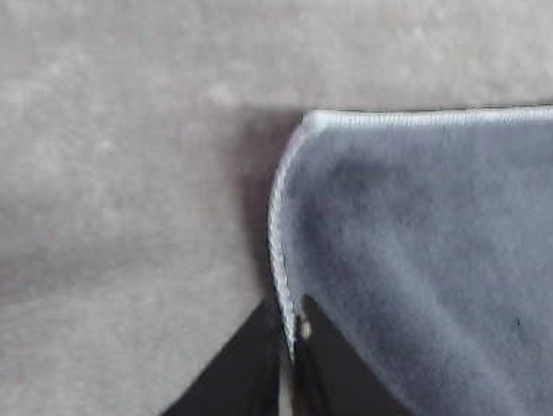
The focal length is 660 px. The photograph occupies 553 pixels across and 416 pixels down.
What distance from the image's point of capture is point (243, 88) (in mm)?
272

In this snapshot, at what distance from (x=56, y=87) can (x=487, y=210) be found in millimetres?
201

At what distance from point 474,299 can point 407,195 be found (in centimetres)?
5.5

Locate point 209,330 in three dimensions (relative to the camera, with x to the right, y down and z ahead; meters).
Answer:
(-0.023, 0.043, 0.237)

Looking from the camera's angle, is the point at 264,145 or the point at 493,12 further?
the point at 493,12

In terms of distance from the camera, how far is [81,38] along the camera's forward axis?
0.24 m

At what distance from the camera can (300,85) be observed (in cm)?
28.6

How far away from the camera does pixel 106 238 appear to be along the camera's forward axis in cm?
22.7

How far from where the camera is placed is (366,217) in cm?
27.9

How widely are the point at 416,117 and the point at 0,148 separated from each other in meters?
0.17

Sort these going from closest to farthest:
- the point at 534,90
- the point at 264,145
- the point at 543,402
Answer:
the point at 264,145, the point at 543,402, the point at 534,90

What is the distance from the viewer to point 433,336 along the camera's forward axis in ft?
0.93

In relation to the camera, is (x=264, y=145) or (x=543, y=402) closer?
(x=264, y=145)

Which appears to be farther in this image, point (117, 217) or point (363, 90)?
point (363, 90)

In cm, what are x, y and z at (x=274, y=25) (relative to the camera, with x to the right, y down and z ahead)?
(-0.1, -8.0, 28.8)

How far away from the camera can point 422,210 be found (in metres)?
0.30

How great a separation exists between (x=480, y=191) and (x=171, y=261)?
158mm

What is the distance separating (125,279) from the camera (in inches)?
8.93

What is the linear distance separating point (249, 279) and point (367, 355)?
0.06 m

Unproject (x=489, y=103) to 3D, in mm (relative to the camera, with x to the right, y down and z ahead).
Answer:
(111, -55, 344)

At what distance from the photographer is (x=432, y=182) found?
0.995ft

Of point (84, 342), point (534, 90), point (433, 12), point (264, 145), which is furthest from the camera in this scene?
point (534, 90)

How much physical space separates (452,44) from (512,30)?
0.05 metres
